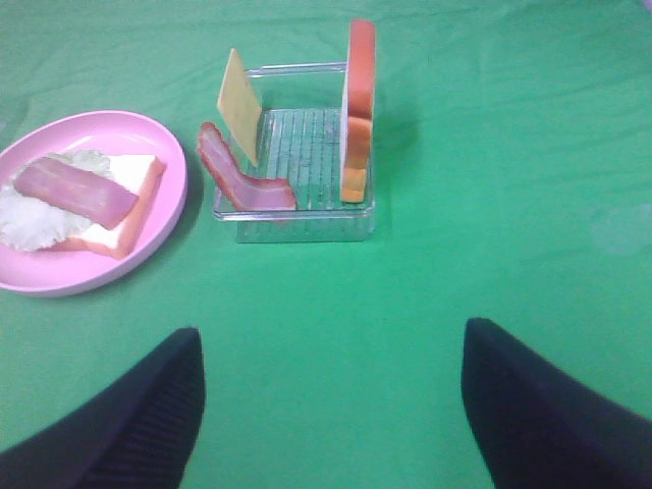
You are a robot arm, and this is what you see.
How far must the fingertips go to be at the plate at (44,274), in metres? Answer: roughly 0.403m
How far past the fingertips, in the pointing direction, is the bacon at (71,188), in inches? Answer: roughly 13.9in
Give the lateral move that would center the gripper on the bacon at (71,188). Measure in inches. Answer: left by 8.8in
